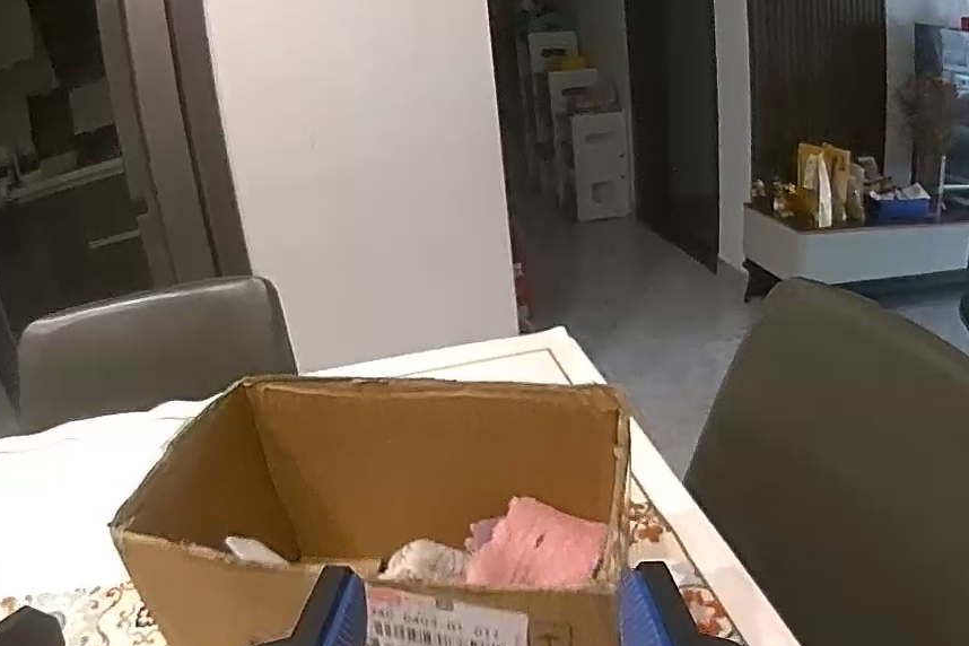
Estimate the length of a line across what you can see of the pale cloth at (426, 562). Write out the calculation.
Real span ≈ 4.2 cm
Endpoints: (390, 558), (466, 568)
Apparent span = sqrt((466 - 390)^2 + (568 - 558)^2) = 77 px
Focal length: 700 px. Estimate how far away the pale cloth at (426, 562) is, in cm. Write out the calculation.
Depth = focal length * real span / apparent span = 700 * 4.2 / 77 = 38.2 cm
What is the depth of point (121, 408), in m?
0.734
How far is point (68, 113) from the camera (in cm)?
303.7
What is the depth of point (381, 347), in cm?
162.6
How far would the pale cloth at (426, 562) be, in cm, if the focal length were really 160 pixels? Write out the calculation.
Depth = focal length * real span / apparent span = 160 * 4.2 / 77 = 8.7 cm
